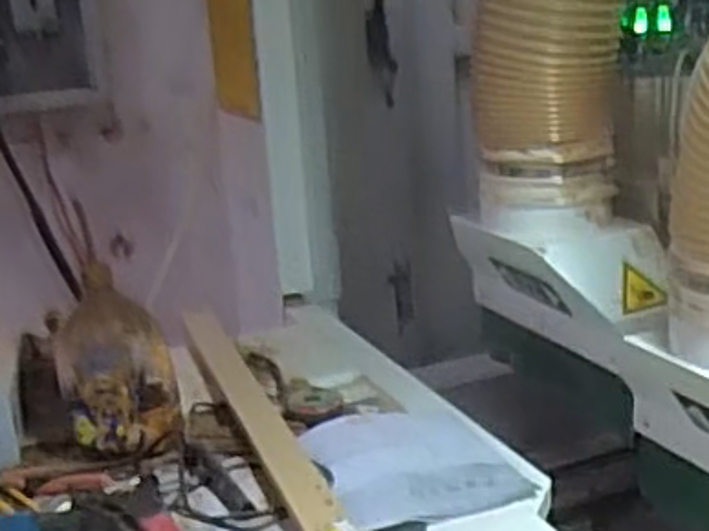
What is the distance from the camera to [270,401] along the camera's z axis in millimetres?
1208

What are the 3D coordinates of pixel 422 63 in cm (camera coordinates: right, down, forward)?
(11.5, -34.2, 181.9)

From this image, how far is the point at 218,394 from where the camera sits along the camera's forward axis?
1.254 meters

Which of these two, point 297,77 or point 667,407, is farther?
point 297,77

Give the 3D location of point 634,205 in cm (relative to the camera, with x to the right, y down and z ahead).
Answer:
(32.1, -6.8, 121.7)

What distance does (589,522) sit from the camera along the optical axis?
1.342 m

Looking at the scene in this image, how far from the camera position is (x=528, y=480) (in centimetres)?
101.7

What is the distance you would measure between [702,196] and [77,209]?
2038 mm

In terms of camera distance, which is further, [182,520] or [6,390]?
[6,390]

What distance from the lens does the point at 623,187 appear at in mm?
1217

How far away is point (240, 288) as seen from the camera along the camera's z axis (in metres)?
1.703

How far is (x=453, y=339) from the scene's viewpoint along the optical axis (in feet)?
6.437

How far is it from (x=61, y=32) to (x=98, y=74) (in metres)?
0.154

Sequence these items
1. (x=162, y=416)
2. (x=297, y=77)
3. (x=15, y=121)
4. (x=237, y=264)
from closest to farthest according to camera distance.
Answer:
1. (x=162, y=416)
2. (x=297, y=77)
3. (x=237, y=264)
4. (x=15, y=121)

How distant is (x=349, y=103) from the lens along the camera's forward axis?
5.855 ft

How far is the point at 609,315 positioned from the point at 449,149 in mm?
840

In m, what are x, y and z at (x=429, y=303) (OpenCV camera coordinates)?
(0.137, 0.069, 1.945)

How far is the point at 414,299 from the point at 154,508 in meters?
1.000

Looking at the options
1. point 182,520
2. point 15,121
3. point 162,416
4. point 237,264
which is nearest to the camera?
point 182,520

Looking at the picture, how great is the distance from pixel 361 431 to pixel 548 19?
0.480 m

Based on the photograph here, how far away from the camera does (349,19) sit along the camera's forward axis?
171.0 centimetres

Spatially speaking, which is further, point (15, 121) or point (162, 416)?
point (15, 121)

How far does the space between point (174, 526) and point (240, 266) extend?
0.774 m
